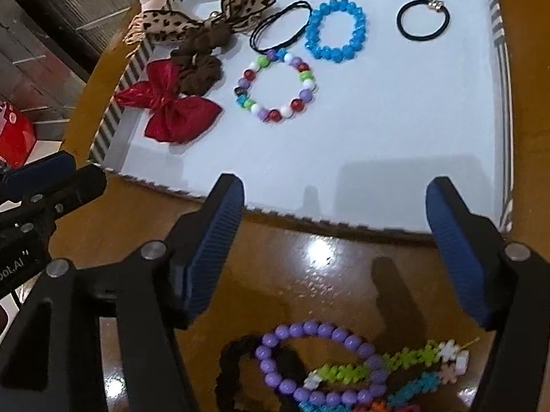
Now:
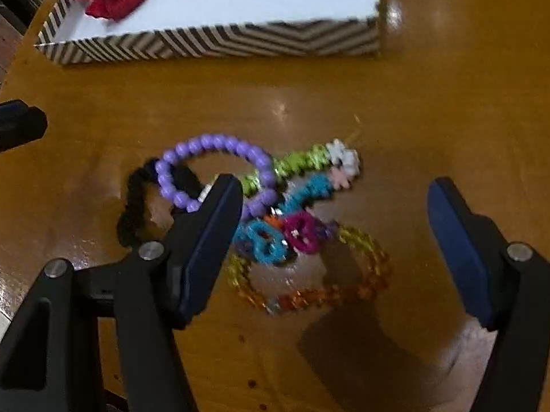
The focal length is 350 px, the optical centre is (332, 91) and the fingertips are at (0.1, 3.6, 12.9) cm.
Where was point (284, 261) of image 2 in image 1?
out of view
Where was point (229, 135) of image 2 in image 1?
[337, 325]
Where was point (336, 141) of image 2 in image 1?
[451, 342]
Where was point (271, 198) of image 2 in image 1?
[381, 392]
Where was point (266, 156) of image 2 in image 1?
[377, 355]
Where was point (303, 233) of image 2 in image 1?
out of view
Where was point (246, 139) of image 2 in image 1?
[353, 329]
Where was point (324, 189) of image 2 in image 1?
[434, 386]
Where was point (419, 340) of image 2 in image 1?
out of view
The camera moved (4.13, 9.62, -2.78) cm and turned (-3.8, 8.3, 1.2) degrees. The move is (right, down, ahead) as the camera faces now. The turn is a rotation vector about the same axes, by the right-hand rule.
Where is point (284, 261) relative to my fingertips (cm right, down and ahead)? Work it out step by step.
Match in image 1: out of view, so can't triangulate
Depth ~ 16.3 cm
Right of the camera ~ -2.5 cm
Down from the camera ~ 8.7 cm
From the fingertips = (right, down, depth) - fingertips = (-2.5, 8.7, 16.3) - (0.1, 3.6, 12.9) = (-2.6, 5.1, 3.4) cm
Between the fingers? no
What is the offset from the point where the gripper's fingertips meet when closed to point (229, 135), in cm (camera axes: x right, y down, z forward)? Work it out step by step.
Match in image 1: (337, 325)
Lens distortion: too large to triangulate
Depth ~ 20.8 cm
Right of the camera ~ -6.4 cm
Down from the camera ~ 2.7 cm
From the fingertips = (right, down, depth) - fingertips = (-6.4, 2.7, 20.8) - (0.1, 3.6, 12.9) = (-6.5, -0.9, 7.9) cm
Between the fingers? no
